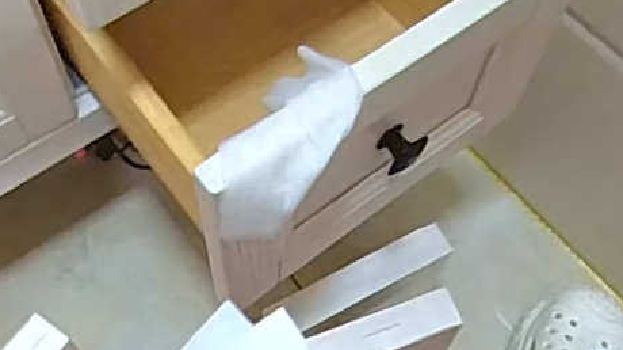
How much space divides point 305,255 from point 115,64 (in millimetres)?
188

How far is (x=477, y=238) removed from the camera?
2.746ft

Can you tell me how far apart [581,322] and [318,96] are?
1.503 feet

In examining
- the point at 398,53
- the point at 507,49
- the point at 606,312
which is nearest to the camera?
the point at 398,53

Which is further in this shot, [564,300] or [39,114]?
[564,300]

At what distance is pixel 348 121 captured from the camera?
395 mm

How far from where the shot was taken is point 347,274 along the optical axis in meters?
0.672

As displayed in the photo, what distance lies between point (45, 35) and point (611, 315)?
56.8 centimetres

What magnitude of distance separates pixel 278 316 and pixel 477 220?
55.2 cm

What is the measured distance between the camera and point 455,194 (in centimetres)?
84.9

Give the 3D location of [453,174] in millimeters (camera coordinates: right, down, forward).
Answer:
(158, -1, 855)

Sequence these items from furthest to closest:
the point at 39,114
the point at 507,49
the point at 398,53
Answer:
the point at 39,114
the point at 507,49
the point at 398,53

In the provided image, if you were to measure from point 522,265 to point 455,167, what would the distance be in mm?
127

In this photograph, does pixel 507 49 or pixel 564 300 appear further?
pixel 564 300

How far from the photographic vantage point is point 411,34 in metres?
0.425

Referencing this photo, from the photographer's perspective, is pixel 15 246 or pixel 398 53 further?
pixel 15 246

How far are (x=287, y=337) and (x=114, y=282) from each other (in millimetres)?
485

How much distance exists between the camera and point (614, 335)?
0.734 metres

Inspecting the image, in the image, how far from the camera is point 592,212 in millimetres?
794

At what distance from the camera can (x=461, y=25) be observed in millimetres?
430

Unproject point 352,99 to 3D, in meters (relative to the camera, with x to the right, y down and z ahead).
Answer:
(0.022, -0.040, 0.398)

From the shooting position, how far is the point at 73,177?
2.691ft

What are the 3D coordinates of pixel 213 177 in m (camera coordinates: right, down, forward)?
(-0.049, 0.001, 0.374)
